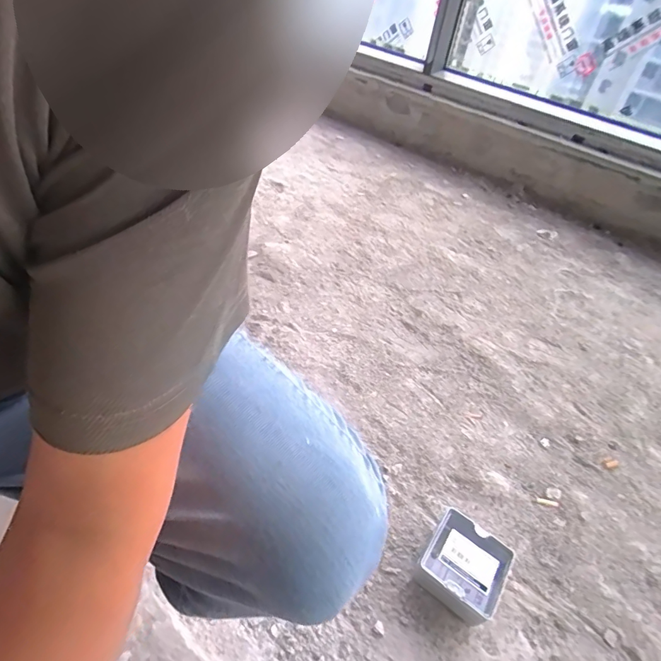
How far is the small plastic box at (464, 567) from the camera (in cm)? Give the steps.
Edges: (428, 543), (501, 595)
Physical size ≈ 12.3 cm
Apparent size = sqrt((501 - 428)^2 + (595 - 543)^2) = 90 px
Focal length ≈ 420 px
Depth = focal length * physical size / apparent size = 420 * 12.3 / 90 = 57.4 cm
